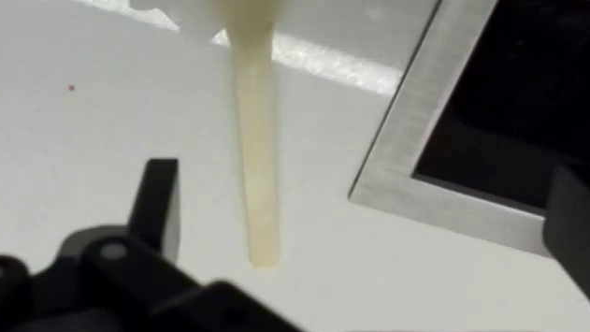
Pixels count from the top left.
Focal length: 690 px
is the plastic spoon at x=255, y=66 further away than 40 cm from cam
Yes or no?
no
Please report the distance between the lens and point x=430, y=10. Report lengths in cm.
Relative to the camera, point x=430, y=10 sits at a depth of 22.3 cm.
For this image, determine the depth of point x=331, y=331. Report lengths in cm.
From the viewpoint of this photo, point x=331, y=331 is 28.3 cm away.
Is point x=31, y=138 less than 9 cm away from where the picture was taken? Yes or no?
no
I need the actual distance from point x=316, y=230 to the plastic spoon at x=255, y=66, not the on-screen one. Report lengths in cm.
As the crow flies, point x=316, y=230 to the plastic spoon at x=255, y=66 is 7.0 cm.
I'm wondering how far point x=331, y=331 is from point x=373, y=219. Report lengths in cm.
Between point x=373, y=219 and point x=331, y=331, the distance is 5.4 cm.
